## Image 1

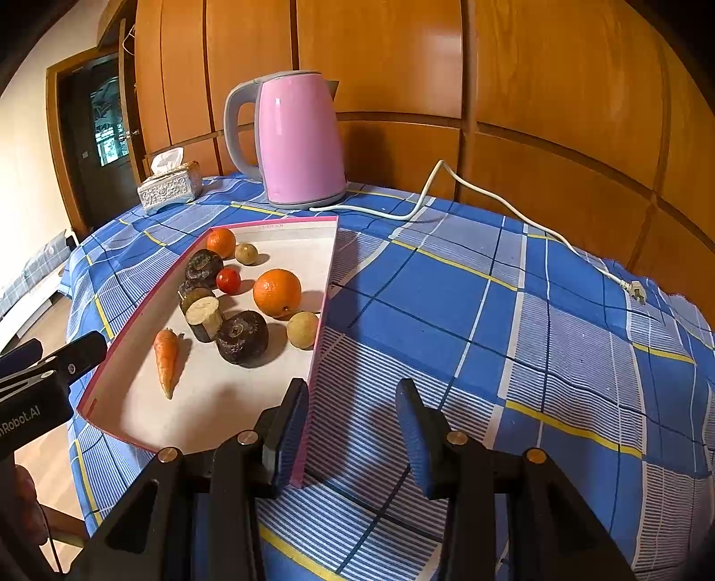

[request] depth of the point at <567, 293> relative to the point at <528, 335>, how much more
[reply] About 4.3 cm
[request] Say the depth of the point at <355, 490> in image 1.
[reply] About 13.2 cm
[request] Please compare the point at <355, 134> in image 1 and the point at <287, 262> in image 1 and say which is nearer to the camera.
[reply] The point at <287, 262> in image 1
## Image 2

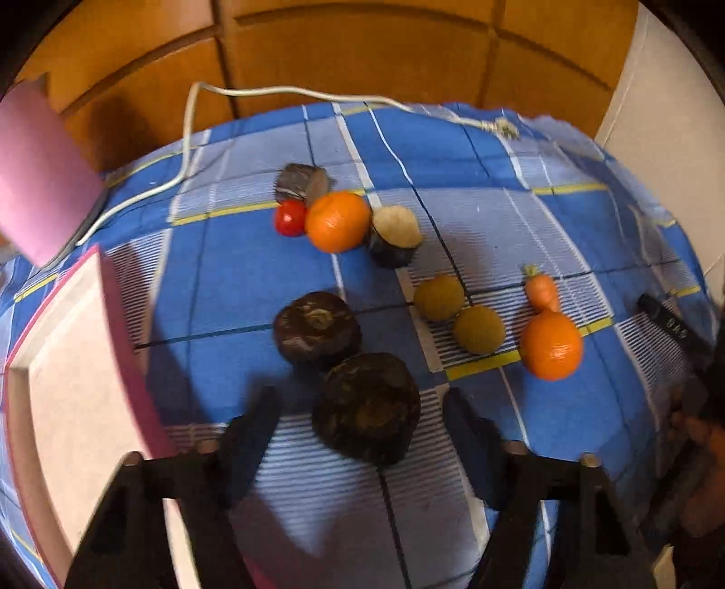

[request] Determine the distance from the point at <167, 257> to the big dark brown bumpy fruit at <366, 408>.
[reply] About 18.0 cm
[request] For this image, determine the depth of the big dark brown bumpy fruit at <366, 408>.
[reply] About 10.5 cm
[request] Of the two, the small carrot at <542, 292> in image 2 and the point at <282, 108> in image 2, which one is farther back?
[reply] The point at <282, 108> in image 2
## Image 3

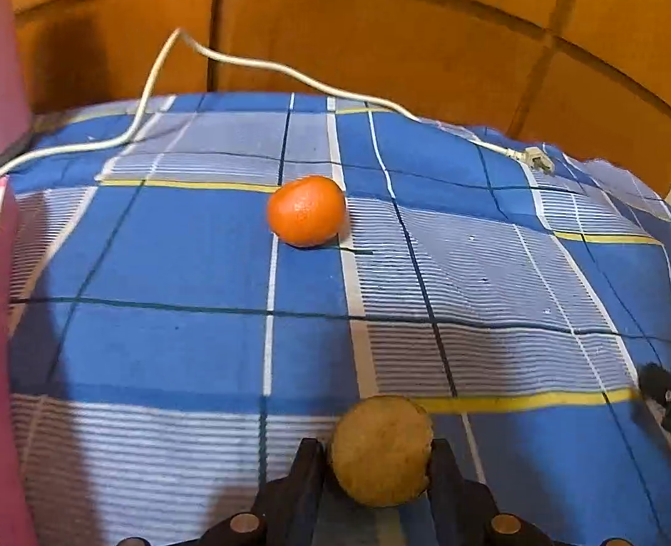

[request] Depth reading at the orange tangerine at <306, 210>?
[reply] About 18.8 cm
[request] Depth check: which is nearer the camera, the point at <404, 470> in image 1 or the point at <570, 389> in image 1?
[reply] The point at <404, 470> in image 1
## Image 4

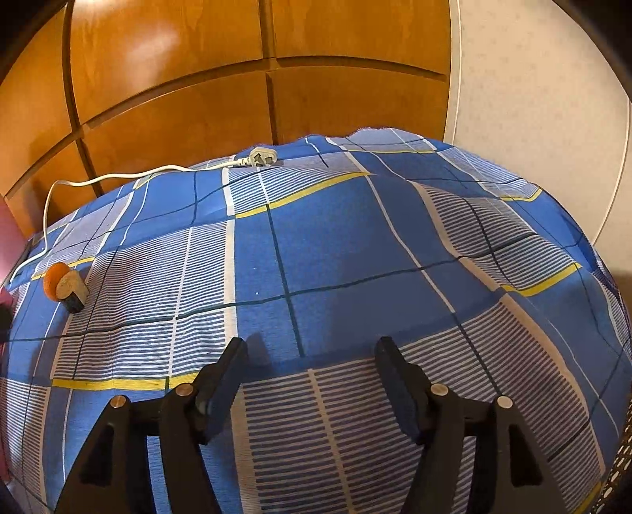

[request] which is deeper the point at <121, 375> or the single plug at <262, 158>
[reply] The single plug at <262, 158>
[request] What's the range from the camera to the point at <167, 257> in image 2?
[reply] About 17.0 cm
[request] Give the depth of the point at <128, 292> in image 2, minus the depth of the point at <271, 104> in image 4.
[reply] -18.5 cm
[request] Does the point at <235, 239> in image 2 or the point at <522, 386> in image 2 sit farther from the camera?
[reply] The point at <235, 239> in image 2
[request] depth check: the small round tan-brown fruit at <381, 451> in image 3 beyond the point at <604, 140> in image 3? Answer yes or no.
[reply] No
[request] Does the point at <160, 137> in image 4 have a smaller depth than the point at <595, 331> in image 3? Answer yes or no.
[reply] No
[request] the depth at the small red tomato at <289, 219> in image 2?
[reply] About 17.0 cm
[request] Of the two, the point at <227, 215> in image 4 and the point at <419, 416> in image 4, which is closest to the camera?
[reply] The point at <419, 416> in image 4
